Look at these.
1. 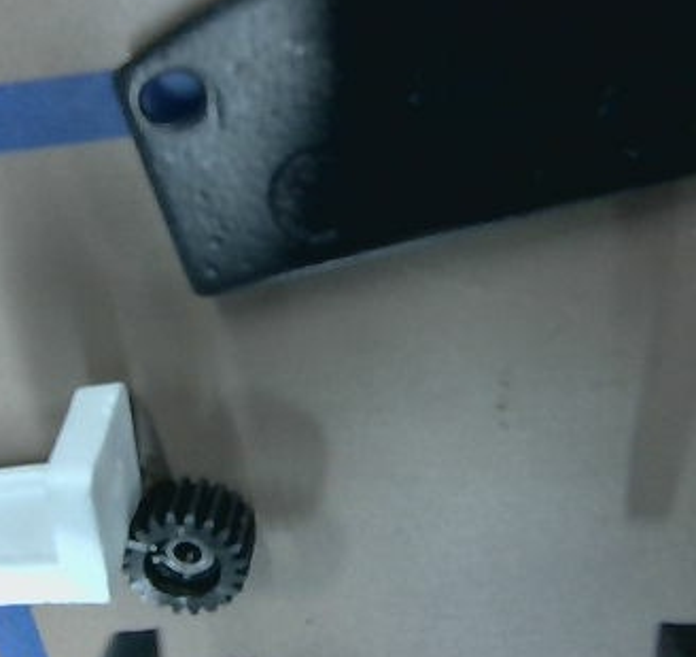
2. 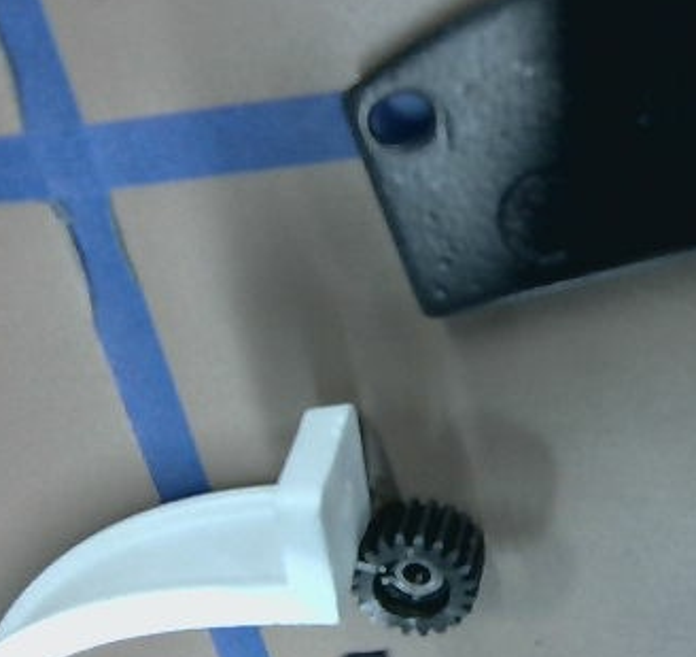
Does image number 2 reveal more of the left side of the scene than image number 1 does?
yes
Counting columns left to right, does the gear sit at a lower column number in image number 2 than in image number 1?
no
